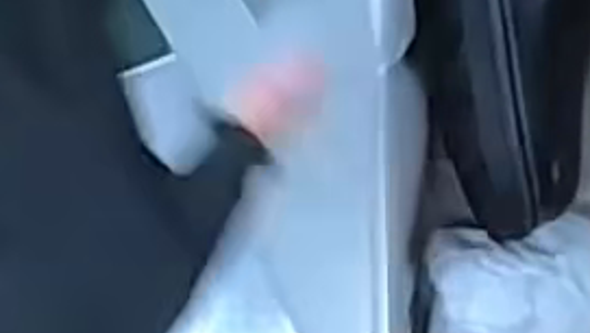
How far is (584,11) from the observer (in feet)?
1.673

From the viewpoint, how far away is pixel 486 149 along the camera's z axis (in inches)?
19.39

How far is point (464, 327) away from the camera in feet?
1.622

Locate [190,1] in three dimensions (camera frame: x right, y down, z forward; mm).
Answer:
(-42, -66, 521)

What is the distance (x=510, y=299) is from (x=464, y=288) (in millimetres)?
19

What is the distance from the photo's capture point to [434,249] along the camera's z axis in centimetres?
52.9

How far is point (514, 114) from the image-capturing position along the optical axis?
49.0cm

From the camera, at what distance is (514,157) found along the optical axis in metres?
0.492

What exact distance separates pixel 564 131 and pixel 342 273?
0.343 ft

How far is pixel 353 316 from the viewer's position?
19.11 inches

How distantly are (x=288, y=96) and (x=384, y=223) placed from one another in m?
0.101

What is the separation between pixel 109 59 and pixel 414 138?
0.504ft

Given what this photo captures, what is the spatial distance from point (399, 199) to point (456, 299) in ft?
0.159

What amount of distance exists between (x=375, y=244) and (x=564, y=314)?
0.091 metres

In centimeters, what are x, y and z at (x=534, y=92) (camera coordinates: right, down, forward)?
(9.4, -2.9, 50.5)

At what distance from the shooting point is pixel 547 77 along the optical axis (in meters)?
0.507

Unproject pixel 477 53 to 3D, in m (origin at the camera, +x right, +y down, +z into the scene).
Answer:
(0.070, -0.043, 0.489)

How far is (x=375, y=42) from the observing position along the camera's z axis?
0.468 metres
